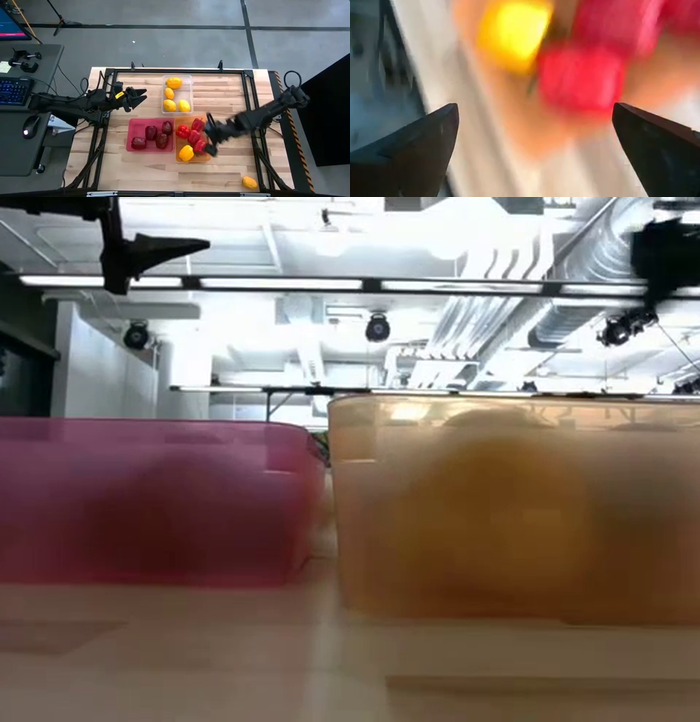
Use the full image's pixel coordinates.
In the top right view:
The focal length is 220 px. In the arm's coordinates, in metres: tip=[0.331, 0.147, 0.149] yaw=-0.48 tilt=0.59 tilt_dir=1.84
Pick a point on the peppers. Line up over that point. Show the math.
Peppers: pixel (584, 77)
Where the gripper would land: (573, 103)
Offset right in the picture ≈ 0.009 m
Offset up in the picture ≈ 0.022 m
Picture right, in the arm's axes = (cos(yaw), sin(yaw)) = (cos(-0.48), sin(-0.48)) = (0.887, -0.462)
Picture up, in the arm's axes = (-sin(yaw), cos(yaw)) = (0.462, 0.887)
Move = offset right × picture right + offset up × picture up = 0.009 × (0.887, -0.462) + 0.022 × (0.462, 0.887) = (0.018, 0.015) m
Goal = tip + move = (0.331, 0.147) + (0.018, 0.015) = (0.349, 0.162) m
Distance to move = √(0.018² + 0.015²) = 0.023 m
Lined up before the move (within 0.02 m)? 0.023 ≥ 0.02, so no
